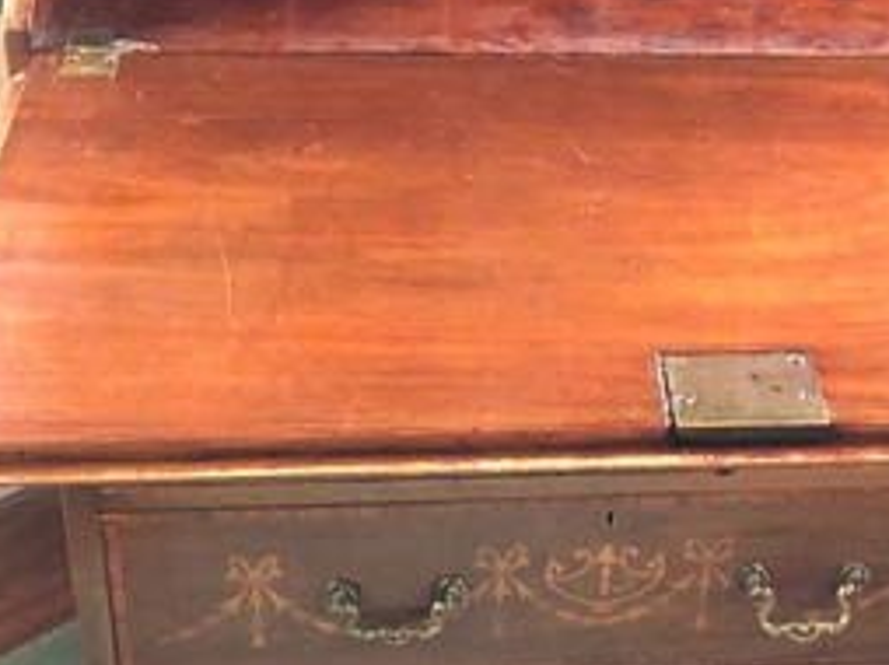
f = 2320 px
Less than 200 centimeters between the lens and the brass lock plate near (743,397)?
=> yes
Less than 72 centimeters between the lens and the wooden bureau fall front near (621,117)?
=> no
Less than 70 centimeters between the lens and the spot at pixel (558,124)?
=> no
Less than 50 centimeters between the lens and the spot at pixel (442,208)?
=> no
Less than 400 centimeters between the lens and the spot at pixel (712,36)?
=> yes
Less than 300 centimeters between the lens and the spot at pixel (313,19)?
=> yes
